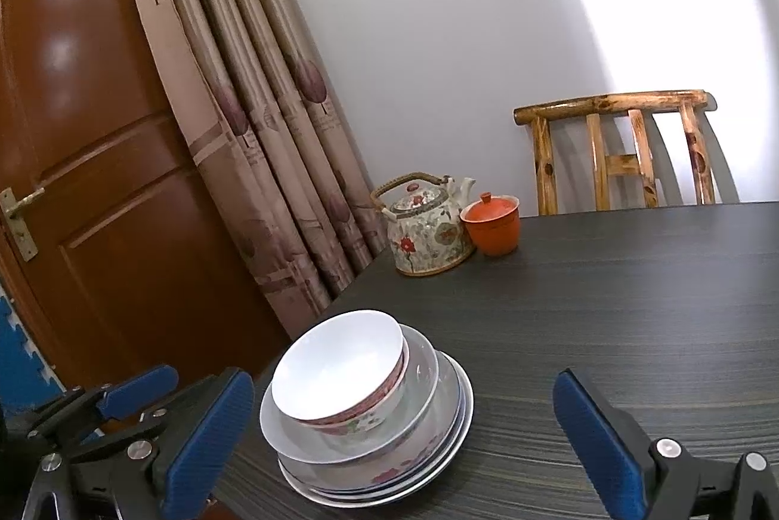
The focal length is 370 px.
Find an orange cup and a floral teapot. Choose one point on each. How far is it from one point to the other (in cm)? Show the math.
Orange cup: pixel (492, 219), depth ≈ 48.8 cm
Floral teapot: pixel (429, 238), depth ≈ 53.2 cm
Gap in the image plane ≈ 8.7 cm
Depth gap = 53.2 - 48.8 = 4.4 cm
Distance = √(gap in the image plane² + depth gap²) = √(8.7² + 4.4²) = 9.7 cm
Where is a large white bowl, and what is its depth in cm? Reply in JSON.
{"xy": [330, 372], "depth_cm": 27.5}
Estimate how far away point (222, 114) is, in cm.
72.9
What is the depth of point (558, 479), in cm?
21.7
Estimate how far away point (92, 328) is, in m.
0.640
